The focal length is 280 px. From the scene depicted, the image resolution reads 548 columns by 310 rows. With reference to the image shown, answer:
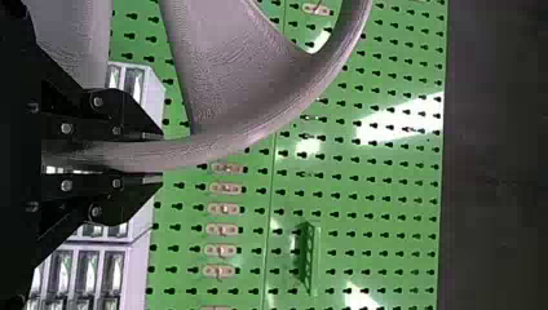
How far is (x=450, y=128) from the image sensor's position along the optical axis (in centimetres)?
88.6

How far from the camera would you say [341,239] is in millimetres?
728

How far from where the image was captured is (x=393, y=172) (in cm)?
76.4

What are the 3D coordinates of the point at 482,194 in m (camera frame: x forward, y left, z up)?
(0.891, -0.669, -0.119)

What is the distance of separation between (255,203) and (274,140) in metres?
0.166

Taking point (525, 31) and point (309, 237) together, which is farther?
point (525, 31)

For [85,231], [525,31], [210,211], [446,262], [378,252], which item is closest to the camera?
[85,231]

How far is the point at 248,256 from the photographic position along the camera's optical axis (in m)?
0.683

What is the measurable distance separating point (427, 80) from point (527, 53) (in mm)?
480

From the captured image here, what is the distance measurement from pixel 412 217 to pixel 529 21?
2.741 ft

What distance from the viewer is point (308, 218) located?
2.347 feet

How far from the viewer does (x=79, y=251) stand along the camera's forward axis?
47.9 cm

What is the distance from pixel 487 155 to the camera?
0.903 metres

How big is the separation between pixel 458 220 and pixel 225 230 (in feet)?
2.370

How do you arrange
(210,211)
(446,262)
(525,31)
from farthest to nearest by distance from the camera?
(525,31)
(446,262)
(210,211)

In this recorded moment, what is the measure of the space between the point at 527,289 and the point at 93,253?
4.043ft

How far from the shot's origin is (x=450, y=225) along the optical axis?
2.831 ft

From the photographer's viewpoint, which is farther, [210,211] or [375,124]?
[375,124]

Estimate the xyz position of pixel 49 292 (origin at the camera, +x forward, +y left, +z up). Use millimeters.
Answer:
(465, 380, -228)

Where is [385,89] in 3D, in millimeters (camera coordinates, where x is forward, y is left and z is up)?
(773, -307, 189)

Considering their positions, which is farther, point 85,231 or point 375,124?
point 375,124

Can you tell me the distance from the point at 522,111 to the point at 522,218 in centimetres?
36.0

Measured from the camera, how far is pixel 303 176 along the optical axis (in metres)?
0.732
